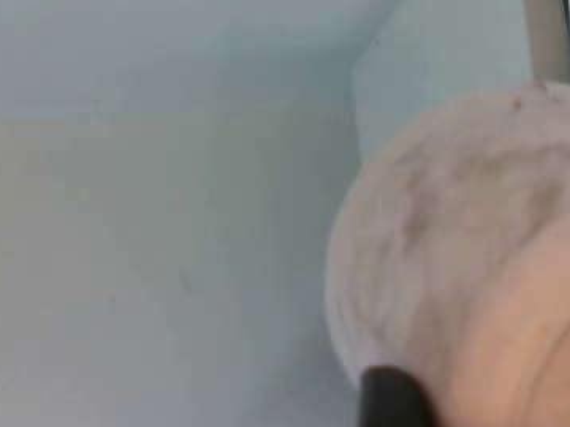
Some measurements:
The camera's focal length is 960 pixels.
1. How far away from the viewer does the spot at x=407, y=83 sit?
1.091 m
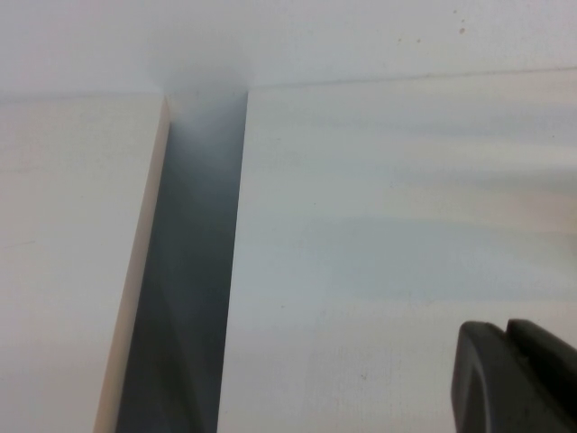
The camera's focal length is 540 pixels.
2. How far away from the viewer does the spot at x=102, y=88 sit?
0.611 m
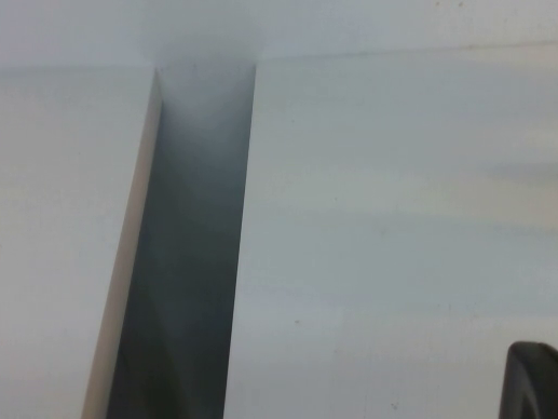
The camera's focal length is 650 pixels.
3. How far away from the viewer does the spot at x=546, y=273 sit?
0.365 m
